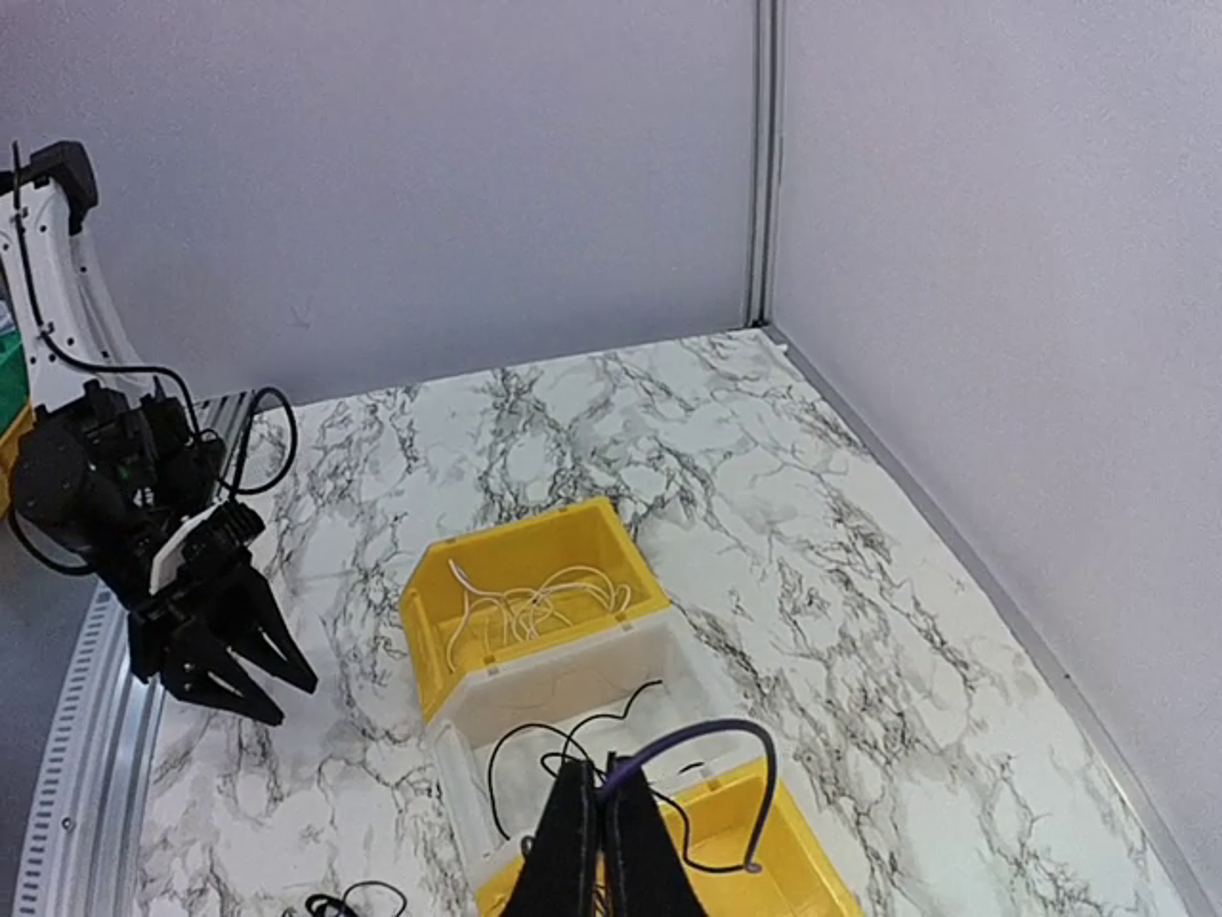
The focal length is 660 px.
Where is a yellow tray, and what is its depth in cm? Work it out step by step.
Location: (510, 554)
Endpoints: (410, 642), (628, 537)
Apparent size = √((628 - 410)² + (642 - 537)²) = 242 px
Physical size ≈ 17.7 cm
Distance = focal length × physical size / apparent size = 660 × 17.7 / 242 = 48.3 cm
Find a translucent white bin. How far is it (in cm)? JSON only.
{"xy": [587, 677], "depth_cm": 41.4}
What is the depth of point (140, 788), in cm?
38.1
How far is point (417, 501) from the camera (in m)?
0.63
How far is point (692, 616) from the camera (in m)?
0.51
